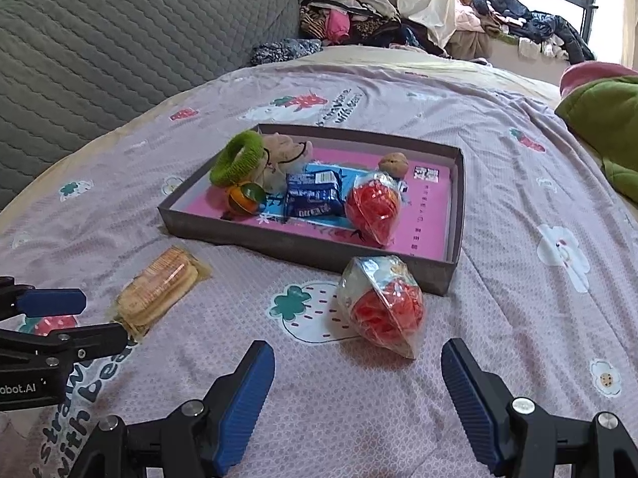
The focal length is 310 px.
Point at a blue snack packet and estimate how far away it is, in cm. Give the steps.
Location: (313, 194)
Edges: (285, 195), (340, 192)
Span in the image = sqrt((340 - 285)^2 + (195 - 192)^2) = 55 px
True span: about 5.4 cm
Depth = focal length * true span / span in the image = 310 * 5.4 / 55 = 30.4 cm
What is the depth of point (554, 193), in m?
0.362
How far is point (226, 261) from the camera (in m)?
0.259
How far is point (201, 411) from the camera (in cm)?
7.0
